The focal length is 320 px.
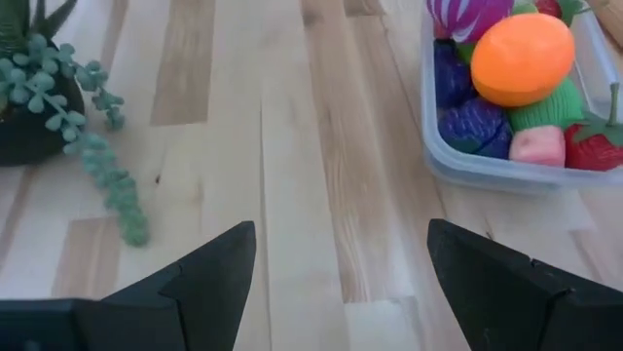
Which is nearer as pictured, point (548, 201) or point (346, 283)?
point (346, 283)

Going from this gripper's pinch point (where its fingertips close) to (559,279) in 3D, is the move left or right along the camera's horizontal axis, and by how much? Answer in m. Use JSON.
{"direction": "right", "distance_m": 0.039}

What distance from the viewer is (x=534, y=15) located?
18.1 cm

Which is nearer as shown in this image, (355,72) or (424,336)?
(424,336)

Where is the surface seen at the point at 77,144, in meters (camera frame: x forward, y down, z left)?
(0.209, -0.022, 0.157)

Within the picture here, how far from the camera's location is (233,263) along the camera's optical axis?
8.3cm

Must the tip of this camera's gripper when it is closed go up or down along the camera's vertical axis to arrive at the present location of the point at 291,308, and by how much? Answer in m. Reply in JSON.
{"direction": "down", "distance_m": 0.058}

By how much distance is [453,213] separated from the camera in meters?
0.214

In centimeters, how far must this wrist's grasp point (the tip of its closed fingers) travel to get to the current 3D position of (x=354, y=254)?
9.8

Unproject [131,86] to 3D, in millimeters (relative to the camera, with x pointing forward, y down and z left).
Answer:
(270, -78, 156)

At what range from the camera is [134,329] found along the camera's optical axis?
0.047 m

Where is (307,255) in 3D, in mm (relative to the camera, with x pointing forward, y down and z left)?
(200, 49, 4)

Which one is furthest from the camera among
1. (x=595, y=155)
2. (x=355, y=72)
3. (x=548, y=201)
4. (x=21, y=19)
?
(x=355, y=72)

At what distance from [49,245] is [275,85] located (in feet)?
0.647

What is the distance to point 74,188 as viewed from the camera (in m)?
0.224

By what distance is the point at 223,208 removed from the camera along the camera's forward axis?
0.710 ft

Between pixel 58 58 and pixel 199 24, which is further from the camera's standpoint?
pixel 199 24

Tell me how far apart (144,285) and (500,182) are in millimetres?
218

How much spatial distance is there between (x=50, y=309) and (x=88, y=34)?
0.361m

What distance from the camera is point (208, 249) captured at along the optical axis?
0.269ft

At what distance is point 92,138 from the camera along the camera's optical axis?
0.212 m

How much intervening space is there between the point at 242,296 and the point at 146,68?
0.263 meters

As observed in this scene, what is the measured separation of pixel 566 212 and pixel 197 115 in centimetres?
27.9

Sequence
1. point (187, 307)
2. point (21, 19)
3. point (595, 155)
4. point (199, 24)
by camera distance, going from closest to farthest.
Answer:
point (187, 307) → point (595, 155) → point (21, 19) → point (199, 24)

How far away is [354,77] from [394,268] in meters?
0.163

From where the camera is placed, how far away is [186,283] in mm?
64

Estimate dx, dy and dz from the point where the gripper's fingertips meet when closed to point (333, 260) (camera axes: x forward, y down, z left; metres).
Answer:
(0.090, 0.034, -0.002)
